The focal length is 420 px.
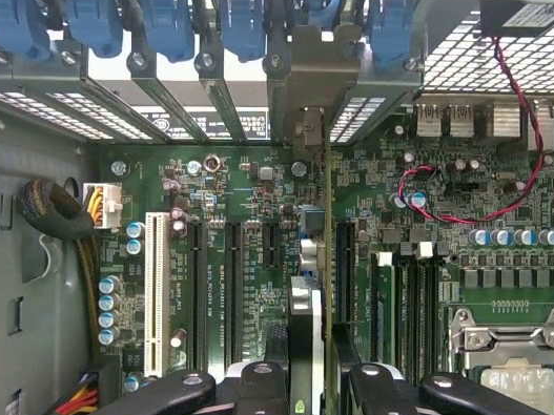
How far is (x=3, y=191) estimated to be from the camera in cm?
16.3

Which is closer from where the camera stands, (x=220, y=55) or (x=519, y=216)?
(x=220, y=55)

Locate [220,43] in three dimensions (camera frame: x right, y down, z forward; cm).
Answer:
(-1.6, -4.7, 12.0)

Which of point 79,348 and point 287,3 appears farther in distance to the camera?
point 79,348

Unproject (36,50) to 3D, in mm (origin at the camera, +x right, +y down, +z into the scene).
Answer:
(-68, -44, 117)

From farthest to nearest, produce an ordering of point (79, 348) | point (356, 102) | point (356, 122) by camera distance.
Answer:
point (79, 348)
point (356, 122)
point (356, 102)

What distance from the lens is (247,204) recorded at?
0.231 m

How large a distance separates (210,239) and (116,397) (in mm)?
95

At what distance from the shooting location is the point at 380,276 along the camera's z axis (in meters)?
0.228

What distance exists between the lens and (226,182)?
9.12 inches

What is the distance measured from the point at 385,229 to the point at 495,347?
0.090 m

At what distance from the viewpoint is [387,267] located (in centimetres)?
22.8

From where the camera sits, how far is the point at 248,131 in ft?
0.670

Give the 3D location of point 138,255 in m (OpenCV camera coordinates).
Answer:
(-0.075, 0.026, 0.227)

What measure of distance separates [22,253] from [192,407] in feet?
0.412

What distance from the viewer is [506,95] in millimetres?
195

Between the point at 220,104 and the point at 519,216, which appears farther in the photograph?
the point at 519,216

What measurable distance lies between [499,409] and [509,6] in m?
0.091

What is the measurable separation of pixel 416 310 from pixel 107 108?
185mm

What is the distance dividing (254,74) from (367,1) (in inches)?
1.49

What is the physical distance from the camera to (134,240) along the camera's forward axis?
0.742 ft

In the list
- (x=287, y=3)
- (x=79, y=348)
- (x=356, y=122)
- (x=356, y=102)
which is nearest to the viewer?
(x=287, y=3)

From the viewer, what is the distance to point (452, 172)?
0.229 m
